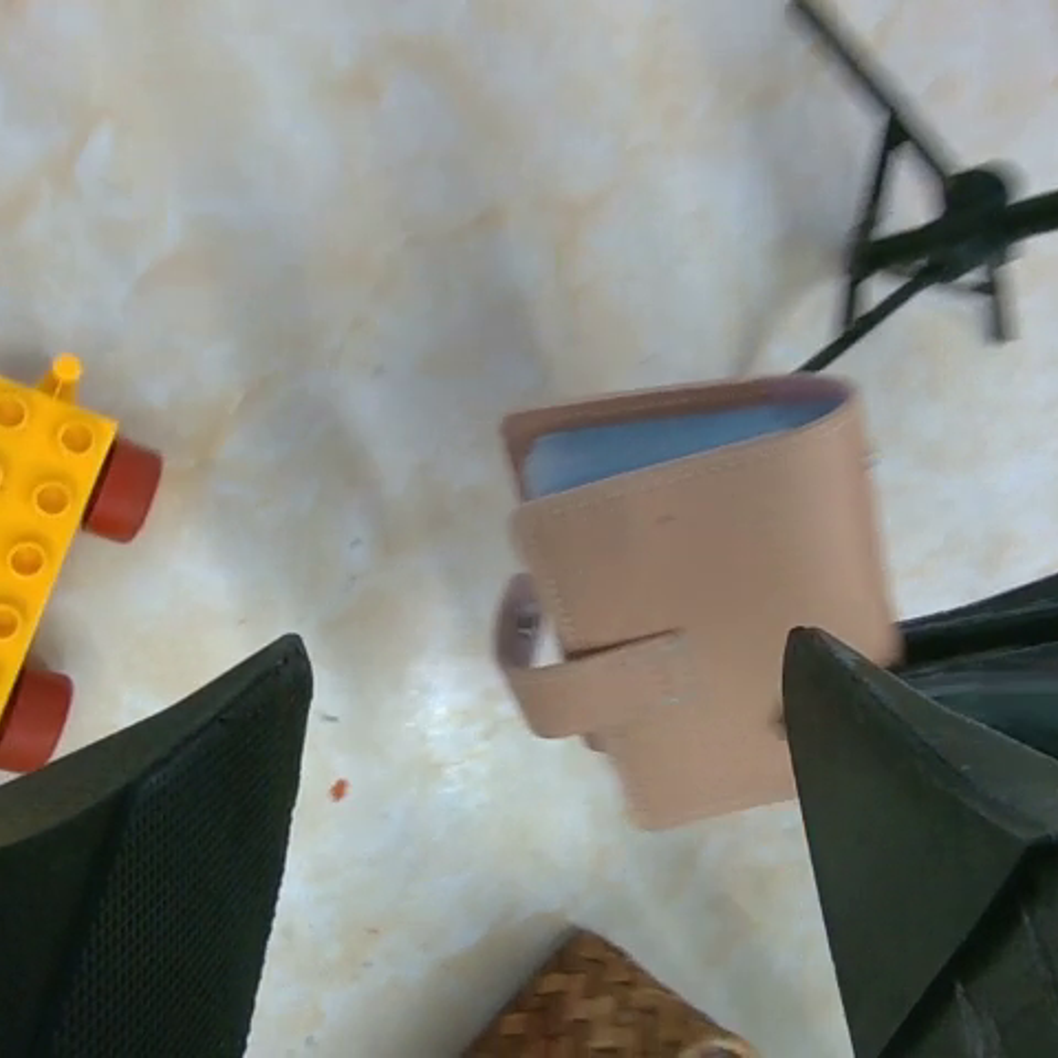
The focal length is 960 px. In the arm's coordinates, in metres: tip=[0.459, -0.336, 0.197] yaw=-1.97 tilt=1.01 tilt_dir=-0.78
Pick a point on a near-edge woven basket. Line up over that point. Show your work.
Near-edge woven basket: at (594, 1012)
Where the gripper would land: (273, 606)
Error right in the image ≈ 0.101 m
Error up in the image ≈ -0.136 m
Image right, in the arm's axes = (cos(yaw), sin(yaw)) = (cos(-1.97), sin(-1.97)) = (-0.389, -0.921)
Image up, in the arm's axes = (-sin(yaw), cos(yaw)) = (0.921, -0.389)
Move = error right · image right + error up · image up = 0.101 · (-0.389, -0.921) + (-0.136) · (0.921, -0.389) = (-0.165, -0.040) m
New position = tip + move = (0.459, -0.336) + (-0.165, -0.040) = (0.294, -0.376) m
Distance to move = √((-0.165)² + (-0.040)²) = 0.170 m
Lined up before moving (within 0.02 m)? 0.170 ≥ 0.02, so no
